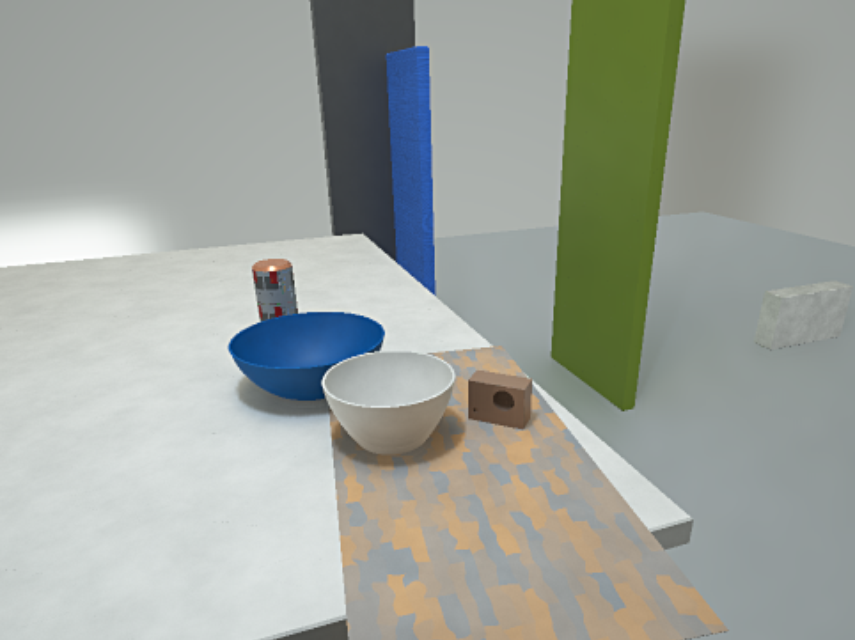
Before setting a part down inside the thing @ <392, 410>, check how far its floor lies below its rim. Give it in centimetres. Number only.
7
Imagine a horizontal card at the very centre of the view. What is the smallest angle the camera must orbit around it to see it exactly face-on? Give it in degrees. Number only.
70
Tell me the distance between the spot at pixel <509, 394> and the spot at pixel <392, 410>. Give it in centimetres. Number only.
16
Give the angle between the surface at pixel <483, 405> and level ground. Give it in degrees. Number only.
90
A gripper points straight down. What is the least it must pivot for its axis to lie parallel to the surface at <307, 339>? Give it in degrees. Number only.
34
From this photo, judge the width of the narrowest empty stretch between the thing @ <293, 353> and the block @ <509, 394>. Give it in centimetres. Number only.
12
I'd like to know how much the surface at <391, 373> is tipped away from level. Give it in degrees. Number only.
71
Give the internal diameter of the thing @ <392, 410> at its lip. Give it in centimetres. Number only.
13
